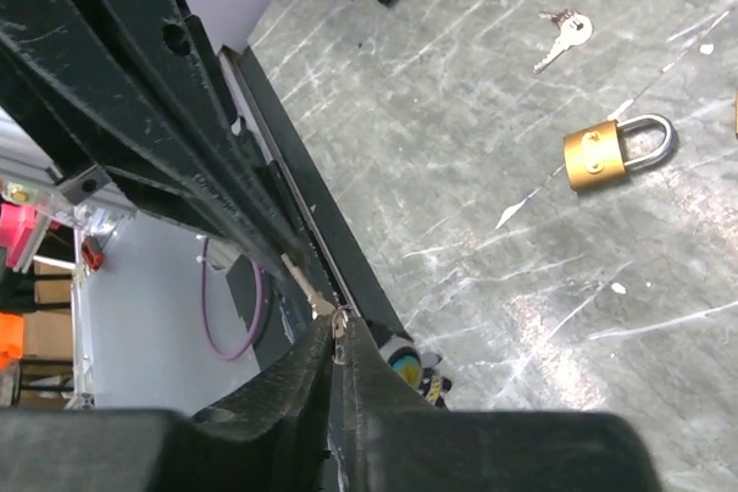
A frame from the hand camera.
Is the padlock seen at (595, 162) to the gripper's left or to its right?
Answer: Hmm, right.
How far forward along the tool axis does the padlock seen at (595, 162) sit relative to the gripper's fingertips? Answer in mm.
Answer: Approx. 149 millimetres.
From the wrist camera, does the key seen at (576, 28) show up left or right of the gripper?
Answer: Hmm, right.
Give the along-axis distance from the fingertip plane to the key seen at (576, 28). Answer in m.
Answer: The key seen at (576, 28) is 0.253 metres ahead.
